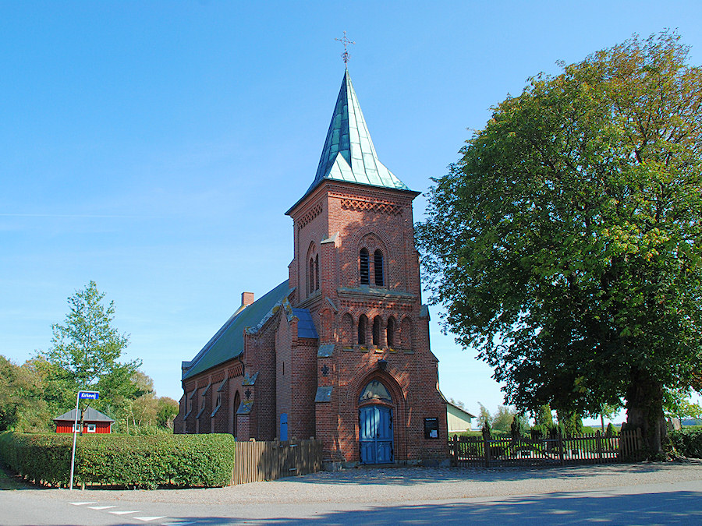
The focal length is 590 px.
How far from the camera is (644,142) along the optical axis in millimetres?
21938

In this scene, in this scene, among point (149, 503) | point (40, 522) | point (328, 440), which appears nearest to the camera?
point (40, 522)

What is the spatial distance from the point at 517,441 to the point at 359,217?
38.6ft

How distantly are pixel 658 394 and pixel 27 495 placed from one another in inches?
869

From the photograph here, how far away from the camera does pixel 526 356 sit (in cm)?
2472

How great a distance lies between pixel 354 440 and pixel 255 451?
4.96m

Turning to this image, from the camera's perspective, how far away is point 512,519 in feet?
35.5

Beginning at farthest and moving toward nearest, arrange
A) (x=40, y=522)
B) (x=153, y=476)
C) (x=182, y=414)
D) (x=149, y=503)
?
(x=182, y=414), (x=153, y=476), (x=149, y=503), (x=40, y=522)

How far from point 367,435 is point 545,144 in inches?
534

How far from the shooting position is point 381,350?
84.0ft

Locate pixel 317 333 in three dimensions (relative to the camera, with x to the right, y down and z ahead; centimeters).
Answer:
(-149, 311, 2578)

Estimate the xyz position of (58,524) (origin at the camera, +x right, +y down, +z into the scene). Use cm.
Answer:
(-562, 503, 1134)

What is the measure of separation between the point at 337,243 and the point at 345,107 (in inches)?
325

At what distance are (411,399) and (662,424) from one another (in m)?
10.0

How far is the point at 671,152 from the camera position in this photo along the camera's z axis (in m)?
20.6

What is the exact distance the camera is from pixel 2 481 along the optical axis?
71.0ft

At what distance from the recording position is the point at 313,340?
84.0ft

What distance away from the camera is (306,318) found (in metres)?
26.5

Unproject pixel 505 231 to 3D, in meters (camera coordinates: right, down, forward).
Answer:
(6.00, -1.21, 22.83)

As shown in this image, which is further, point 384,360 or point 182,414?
point 182,414

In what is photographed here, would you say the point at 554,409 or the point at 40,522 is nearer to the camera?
the point at 40,522

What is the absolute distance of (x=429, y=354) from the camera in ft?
86.0

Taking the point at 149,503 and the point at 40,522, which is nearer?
the point at 40,522
